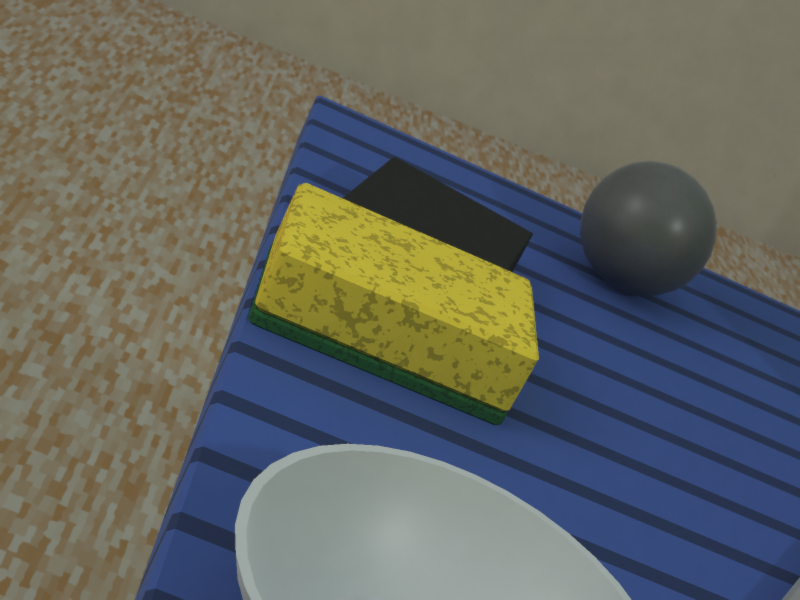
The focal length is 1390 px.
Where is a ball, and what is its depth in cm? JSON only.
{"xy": [648, 228], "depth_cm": 65.8}
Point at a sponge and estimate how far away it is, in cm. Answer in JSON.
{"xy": [398, 305], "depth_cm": 50.2}
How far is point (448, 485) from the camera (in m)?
0.412
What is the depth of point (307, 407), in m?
0.477
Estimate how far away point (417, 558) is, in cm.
40.8
